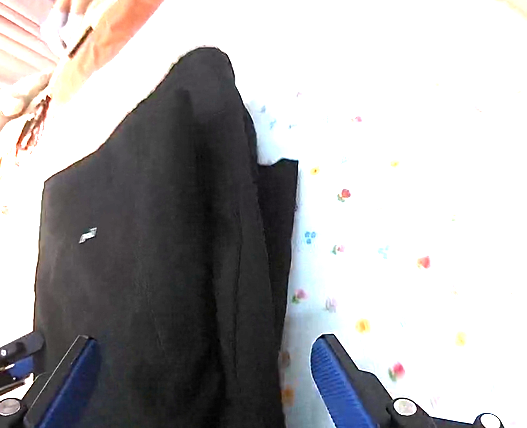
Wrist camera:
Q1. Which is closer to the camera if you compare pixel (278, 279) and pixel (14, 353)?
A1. pixel (278, 279)

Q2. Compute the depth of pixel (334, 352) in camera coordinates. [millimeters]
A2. 98

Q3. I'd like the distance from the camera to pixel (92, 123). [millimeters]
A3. 570

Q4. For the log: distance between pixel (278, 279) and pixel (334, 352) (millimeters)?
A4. 70

